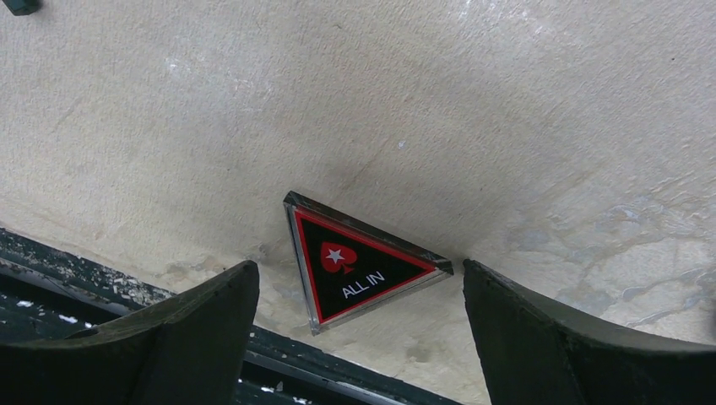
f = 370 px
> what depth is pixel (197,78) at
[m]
0.119 m, roughly.
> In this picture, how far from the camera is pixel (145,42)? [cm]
11.5 cm or so.
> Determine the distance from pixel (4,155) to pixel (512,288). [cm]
Roughly 19.1 cm.
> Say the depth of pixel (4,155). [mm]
That's 140 mm.
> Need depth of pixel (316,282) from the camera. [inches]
Close to 6.0 in.
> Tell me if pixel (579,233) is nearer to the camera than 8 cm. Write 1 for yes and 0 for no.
0
